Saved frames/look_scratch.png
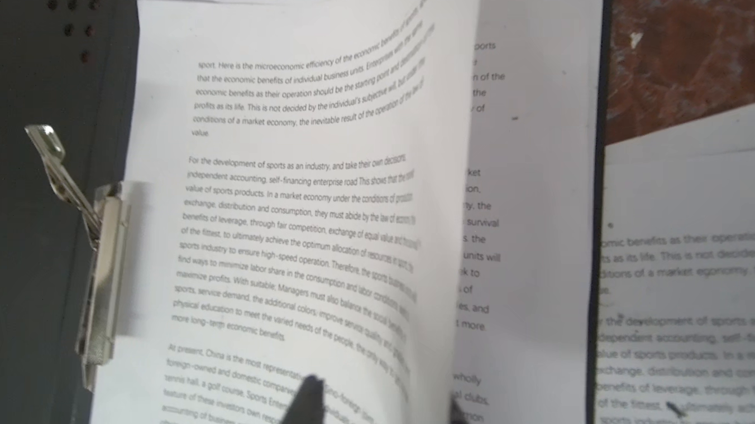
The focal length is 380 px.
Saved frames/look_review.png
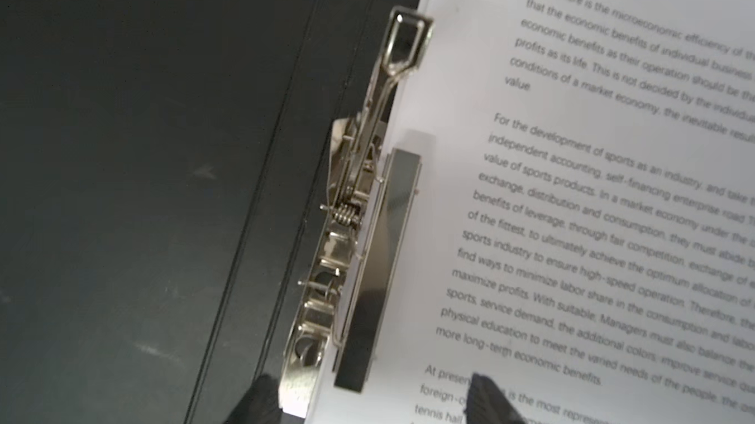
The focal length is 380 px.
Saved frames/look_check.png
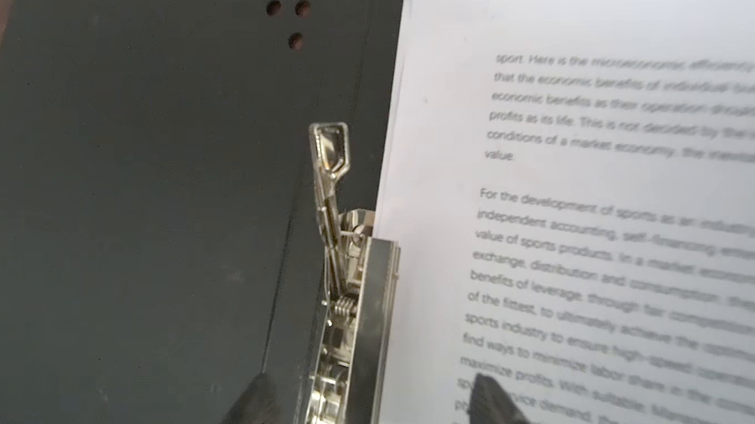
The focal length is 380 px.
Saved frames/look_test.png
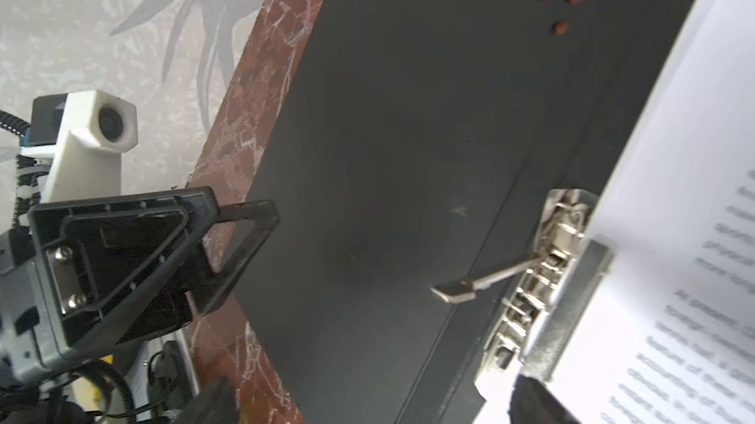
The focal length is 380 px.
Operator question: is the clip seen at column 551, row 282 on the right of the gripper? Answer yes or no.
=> yes
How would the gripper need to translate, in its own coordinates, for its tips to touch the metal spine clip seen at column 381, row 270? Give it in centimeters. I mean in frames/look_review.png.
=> right by 0.5 cm; up by 1.2 cm; forward by 2.9 cm
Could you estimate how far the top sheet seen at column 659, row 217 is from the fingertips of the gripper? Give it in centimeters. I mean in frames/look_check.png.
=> 9.9 cm
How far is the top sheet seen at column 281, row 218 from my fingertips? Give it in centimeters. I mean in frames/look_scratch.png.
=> 9.7 cm
